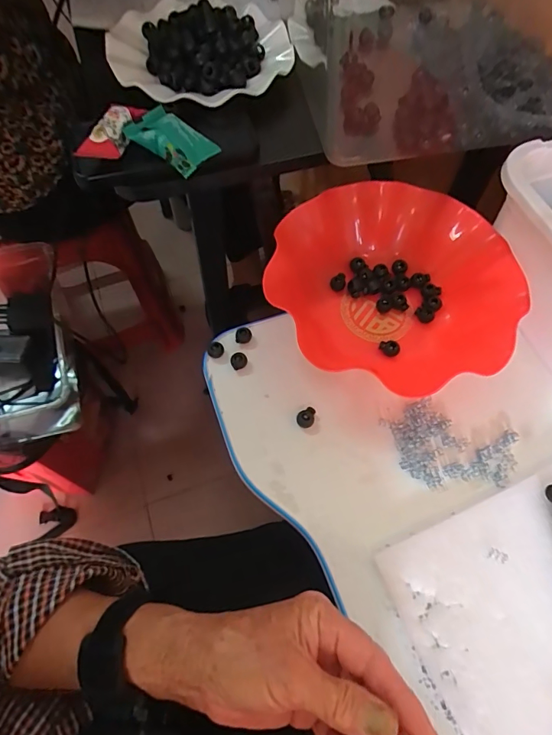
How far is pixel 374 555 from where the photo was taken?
13.53 inches

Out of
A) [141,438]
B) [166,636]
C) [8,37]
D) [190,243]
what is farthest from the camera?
[190,243]

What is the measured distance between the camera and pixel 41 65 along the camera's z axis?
24.40 inches

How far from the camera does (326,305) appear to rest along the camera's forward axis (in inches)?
17.83

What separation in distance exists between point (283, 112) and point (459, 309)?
27.2 centimetres

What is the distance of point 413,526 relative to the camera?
0.36 meters

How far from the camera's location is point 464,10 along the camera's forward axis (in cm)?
50.7

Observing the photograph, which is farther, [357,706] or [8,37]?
[8,37]

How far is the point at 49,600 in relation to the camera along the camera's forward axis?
0.30 meters

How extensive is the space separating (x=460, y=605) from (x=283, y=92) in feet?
1.59

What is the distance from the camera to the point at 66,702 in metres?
0.33

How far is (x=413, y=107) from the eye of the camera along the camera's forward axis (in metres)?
0.41

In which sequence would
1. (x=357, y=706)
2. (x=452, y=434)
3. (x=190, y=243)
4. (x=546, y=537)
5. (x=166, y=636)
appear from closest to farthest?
(x=357, y=706) → (x=166, y=636) → (x=546, y=537) → (x=452, y=434) → (x=190, y=243)

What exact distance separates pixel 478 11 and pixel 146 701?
2.394ft

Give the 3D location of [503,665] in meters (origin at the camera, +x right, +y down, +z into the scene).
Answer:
(0.158, 0.208, 0.304)

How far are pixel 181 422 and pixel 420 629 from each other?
841 mm

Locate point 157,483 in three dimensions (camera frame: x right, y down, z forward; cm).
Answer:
(-27.5, 27.0, 101.8)

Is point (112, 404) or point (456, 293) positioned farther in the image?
point (112, 404)

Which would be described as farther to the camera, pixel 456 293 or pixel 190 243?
pixel 190 243

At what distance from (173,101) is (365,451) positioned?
36.5 centimetres

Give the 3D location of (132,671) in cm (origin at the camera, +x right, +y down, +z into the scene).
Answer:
(-9.0, 19.0, 27.3)

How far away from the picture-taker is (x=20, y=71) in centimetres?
59.8

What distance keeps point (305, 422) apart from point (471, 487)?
5.90 inches
